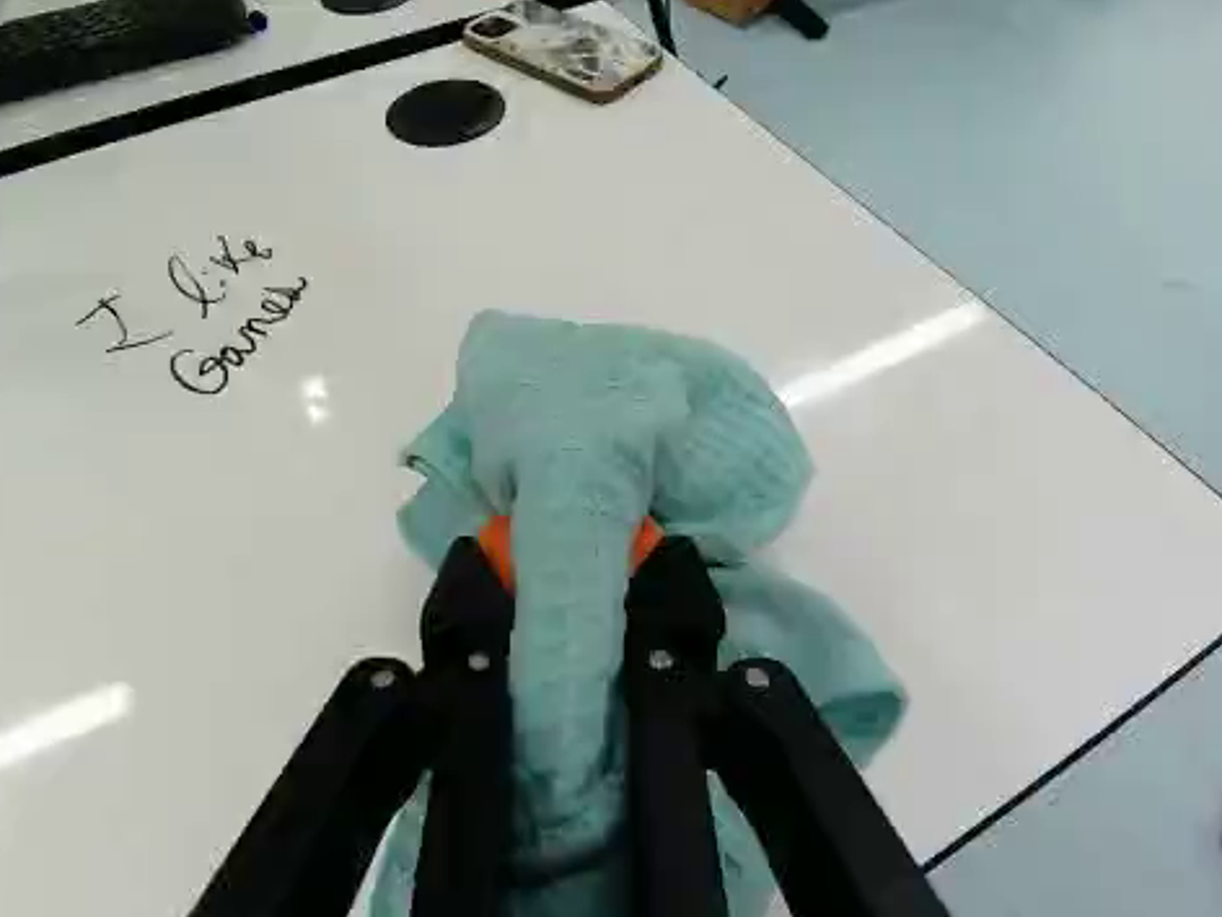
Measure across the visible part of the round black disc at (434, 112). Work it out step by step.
Actual size ≈ 8.8 cm
Opposite edges: (387, 112), (503, 112)
Size in the image = 503 − 387 = 116 px
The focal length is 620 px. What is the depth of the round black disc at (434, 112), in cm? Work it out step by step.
Distance = focal length × actual size / size in the image = 620 × 8.8 / 116 = 47.0 cm
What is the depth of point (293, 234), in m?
0.394
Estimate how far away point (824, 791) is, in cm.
10.1
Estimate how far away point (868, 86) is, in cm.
185.8
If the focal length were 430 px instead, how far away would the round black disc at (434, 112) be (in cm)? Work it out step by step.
Distance = focal length × actual size / size in the image = 430 × 8.8 / 116 = 32.6 cm
